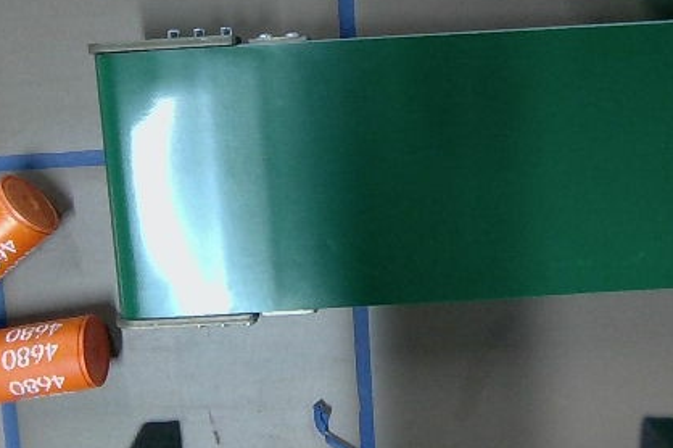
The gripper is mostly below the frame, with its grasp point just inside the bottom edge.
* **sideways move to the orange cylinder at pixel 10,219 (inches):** left 9
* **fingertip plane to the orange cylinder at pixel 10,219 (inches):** 11
